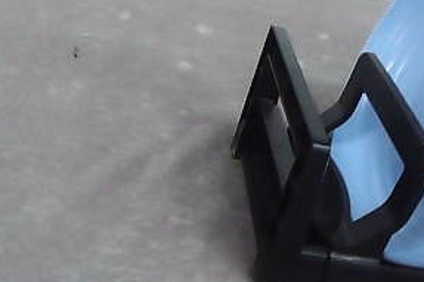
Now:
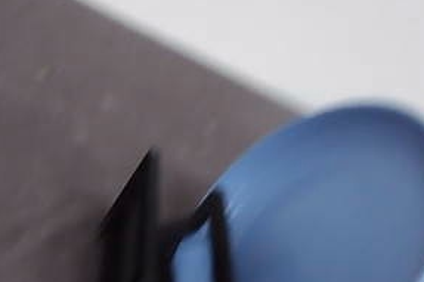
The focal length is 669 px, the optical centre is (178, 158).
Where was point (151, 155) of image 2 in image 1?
[274, 33]
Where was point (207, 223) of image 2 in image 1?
[363, 100]
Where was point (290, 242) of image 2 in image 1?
out of view
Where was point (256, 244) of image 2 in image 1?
out of view
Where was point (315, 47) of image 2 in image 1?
out of view
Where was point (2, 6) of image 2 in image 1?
out of view
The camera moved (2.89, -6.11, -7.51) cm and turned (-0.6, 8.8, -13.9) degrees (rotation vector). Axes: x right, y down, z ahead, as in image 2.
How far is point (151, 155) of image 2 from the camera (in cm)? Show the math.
In image 1: (274, 33)
Lens distortion: small
Without the rotation = (274, 33) rotated by (0.6, -8.8, 13.9) degrees = (199, 42)
Parallax in y = 42 - 155 = -113 px
Pixels from centre = 42 - 158 = -116 px
Depth = (focal length · move down - pixels from centre · move ahead) / parallax = (669 · (-6.11) - (-116) · (-7.51)) / (-113) = (-4087.59 - 871.16) / (-113) = -4958.75 / (-113) = 43.9 cm
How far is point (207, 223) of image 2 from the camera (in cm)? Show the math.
In image 1: (363, 100)
Lens distortion: small
Without the rotation = (363, 100) rotated by (0.6, -8.8, 13.9) degrees = (266, 127)
Parallax in y = 127 - 223 = -96 px
Pixels from centre = 127 - 158 = -31 px
Depth = (focal length · move down - pixels from centre · move ahead) / parallax = (669 · (-6.11) - (-31) · (-7.51)) / (-96) = (-4087.59 - 232.81) / (-96) = -4320.4 / (-96) = 45.0 cm
